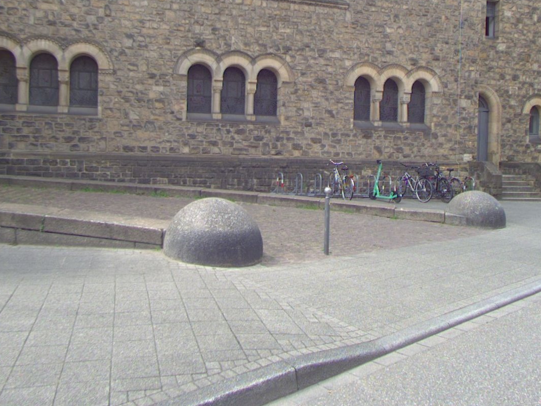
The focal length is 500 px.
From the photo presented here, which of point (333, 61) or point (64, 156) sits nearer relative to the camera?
point (64, 156)

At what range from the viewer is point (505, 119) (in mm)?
18665

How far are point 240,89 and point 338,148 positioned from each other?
3538mm

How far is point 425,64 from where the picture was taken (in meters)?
16.3

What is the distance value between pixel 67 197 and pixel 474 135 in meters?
13.2

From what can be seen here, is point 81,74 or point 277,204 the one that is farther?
point 81,74

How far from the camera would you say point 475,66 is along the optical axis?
16876 millimetres

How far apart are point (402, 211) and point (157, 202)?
5.38m

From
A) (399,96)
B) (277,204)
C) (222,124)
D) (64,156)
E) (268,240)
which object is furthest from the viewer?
(399,96)

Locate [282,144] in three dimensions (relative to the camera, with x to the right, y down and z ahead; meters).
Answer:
(0.35, -1.71, 15.17)

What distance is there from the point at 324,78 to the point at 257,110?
2.26 meters

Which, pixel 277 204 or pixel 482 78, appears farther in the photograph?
pixel 482 78

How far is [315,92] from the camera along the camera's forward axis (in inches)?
603

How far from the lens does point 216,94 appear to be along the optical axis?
14.6m

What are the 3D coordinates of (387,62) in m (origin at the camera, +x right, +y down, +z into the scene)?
(3.79, -4.37, 15.96)

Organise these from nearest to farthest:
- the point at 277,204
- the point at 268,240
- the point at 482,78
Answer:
the point at 268,240
the point at 277,204
the point at 482,78

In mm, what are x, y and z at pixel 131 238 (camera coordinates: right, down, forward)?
(-1813, 446, 6593)

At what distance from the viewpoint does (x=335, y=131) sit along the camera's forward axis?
51.2 feet

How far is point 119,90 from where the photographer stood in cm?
1370

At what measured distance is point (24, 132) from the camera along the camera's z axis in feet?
43.1

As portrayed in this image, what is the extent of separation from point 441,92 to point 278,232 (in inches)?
422

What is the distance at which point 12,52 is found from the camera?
1288 centimetres

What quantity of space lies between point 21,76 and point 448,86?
13117 mm
